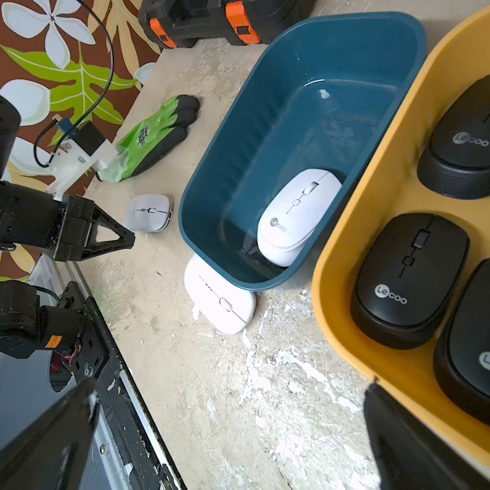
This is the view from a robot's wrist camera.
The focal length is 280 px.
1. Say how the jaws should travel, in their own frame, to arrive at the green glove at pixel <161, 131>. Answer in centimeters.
The TCP reaches the green glove at pixel <161, 131> after a tool-frame translation of 10.9 cm left, 3.8 cm up and 43.4 cm forward.
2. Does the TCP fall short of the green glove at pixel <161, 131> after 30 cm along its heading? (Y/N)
Y
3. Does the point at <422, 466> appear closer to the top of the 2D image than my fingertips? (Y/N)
N.
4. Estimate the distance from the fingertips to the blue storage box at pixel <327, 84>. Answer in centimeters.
The fingertips are 32.8 cm from the blue storage box at pixel <327, 84>.
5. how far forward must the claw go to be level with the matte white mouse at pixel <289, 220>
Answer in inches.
About 7.1 in, forward only.
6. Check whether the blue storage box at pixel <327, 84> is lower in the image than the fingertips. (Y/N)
N.
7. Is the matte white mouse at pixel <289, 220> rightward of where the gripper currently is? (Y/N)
Y
